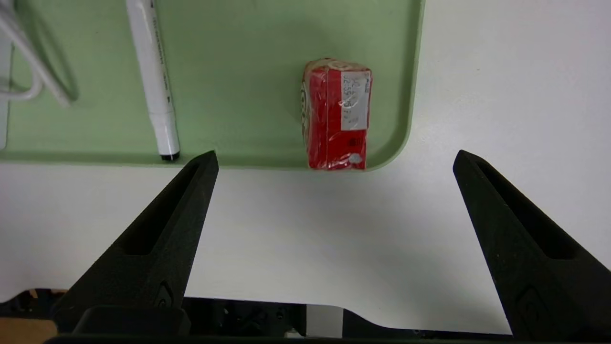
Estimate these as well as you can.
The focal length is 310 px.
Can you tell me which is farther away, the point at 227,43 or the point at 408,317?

the point at 408,317

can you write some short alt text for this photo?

a gripper's two dark fingers reach over a white surface towards a green tray with a few items on it.

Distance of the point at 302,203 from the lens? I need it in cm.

approx. 25.9cm

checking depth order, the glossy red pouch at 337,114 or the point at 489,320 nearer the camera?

the glossy red pouch at 337,114

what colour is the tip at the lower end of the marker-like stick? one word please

black

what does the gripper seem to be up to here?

probably reaching to pick something up

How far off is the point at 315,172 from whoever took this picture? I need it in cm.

approx. 24.8cm

